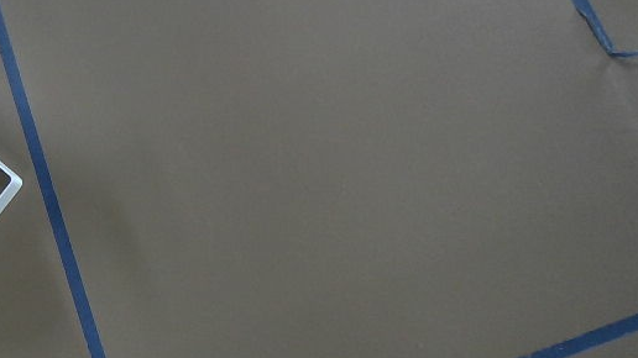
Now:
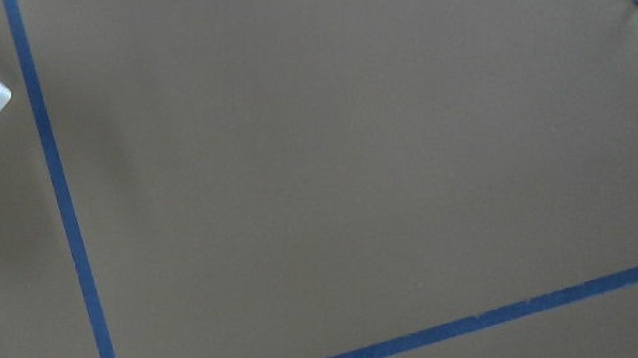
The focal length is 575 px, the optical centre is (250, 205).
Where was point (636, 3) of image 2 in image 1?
[610, 55]
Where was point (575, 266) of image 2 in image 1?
[575, 318]
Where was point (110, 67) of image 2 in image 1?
[112, 151]
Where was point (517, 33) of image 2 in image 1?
[497, 94]
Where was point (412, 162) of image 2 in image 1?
[405, 224]
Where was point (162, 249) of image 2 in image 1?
[169, 324]
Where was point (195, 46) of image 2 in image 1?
[191, 126]
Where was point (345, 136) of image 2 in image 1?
[338, 203]
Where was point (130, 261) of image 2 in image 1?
[139, 336]
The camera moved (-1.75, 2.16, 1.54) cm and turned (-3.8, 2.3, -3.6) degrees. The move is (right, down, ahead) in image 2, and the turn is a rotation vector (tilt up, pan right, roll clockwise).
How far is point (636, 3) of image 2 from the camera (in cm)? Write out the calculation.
Match in image 1: (610, 55)
Lens distortion: small
Corrected for the turn = (610, 55) rotated by (3.8, -2.3, 3.6) degrees = (595, 40)
Shift in x = 595 − 636 = -41 px
Pixels from centre = 595 − 250 = 345 px
Depth = (focal length × move right − pixels from centre × move ahead) ÷ shift = (575 × (-1.75) − 345 × 1.54) ÷ (-41) = (-1006.25 − 531.3) ÷ (-41) = -1537.55 ÷ (-41) = 37.5 cm
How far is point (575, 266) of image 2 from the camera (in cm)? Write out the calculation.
Match in image 1: (575, 318)
Lens distortion: small
Corrected for the turn = (575, 318) rotated by (3.8, -2.3, 3.6) degrees = (535, 296)
Shift in x = 535 − 575 = -40 px
Pixels from centre = 535 − 250 = 285 px
Depth = (focal length × move right − pixels from centre × move ahead) ÷ shift = (575 × (-1.75) − 285 × 1.54) ÷ (-40) = (-1006.25 − 438.9) ÷ (-40) = -1445.15 ÷ (-40) = 36.1 cm
